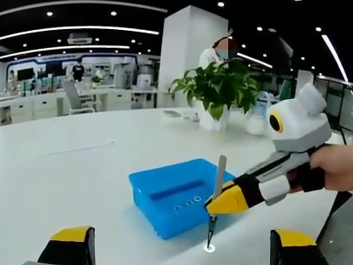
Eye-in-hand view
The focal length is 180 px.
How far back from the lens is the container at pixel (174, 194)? approx. 33.4 cm
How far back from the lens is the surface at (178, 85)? approx. 80.9 cm
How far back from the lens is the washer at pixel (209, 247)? approx. 21.5 cm
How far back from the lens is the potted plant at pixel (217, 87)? approx. 66.6 cm
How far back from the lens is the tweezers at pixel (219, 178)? approx. 20.5 cm
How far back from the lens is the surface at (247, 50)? approx. 434.2 cm
